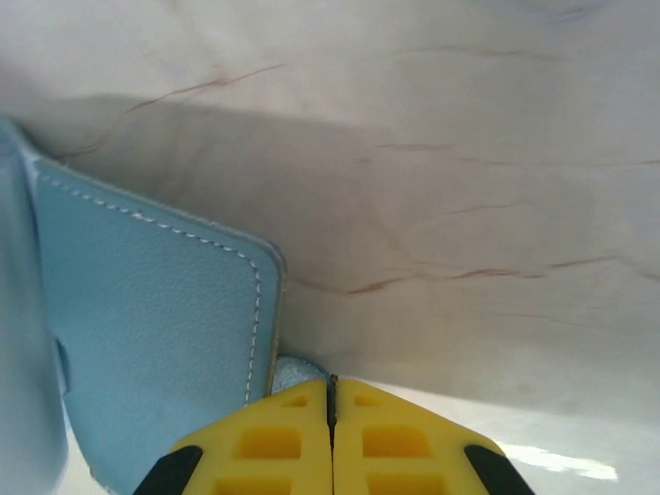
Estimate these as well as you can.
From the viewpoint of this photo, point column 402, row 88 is 73 millimetres away.
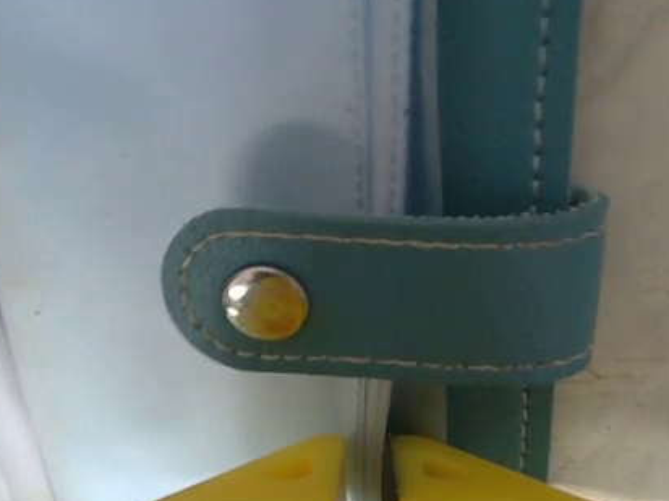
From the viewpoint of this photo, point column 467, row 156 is 72 millimetres away.
